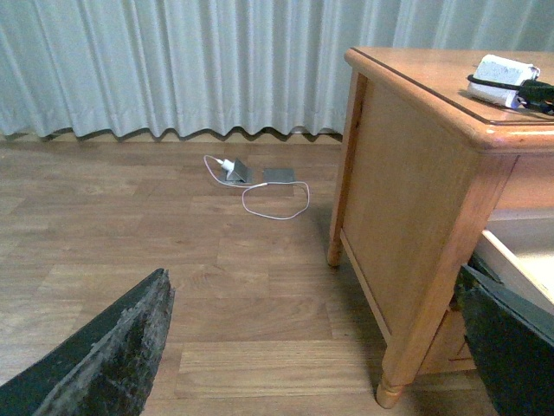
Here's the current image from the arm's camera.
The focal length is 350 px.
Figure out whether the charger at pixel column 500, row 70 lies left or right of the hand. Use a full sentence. In this image, the charger at pixel column 500, row 70 sits on the gripper's right.
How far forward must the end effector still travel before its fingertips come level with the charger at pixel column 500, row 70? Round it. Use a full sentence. The approach-axis offset between the TCP and the charger at pixel column 500, row 70 is 27 cm.
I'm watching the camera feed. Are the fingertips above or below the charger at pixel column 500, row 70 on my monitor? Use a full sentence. In the photo, the fingertips are below the charger at pixel column 500, row 70.
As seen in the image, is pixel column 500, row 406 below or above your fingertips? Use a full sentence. Pixel column 500, row 406 appears below the fingertips in the image.
